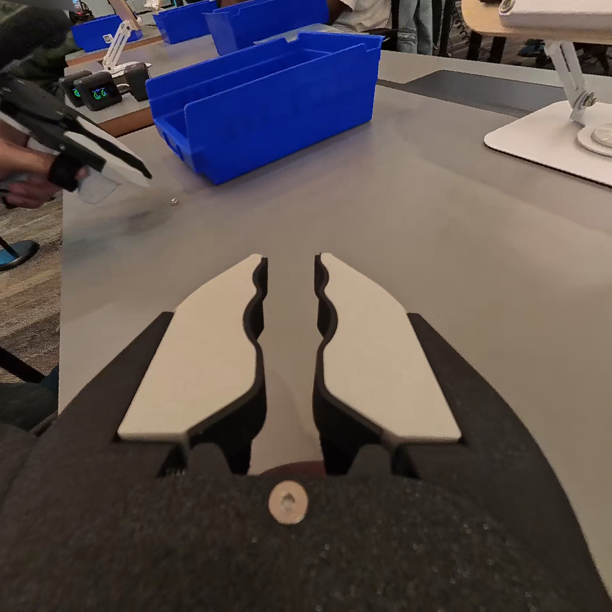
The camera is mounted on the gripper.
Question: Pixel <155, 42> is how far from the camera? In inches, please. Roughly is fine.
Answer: 55 inches

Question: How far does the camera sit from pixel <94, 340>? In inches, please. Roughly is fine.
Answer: 10 inches

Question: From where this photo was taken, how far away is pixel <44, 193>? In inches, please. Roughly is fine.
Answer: 13 inches

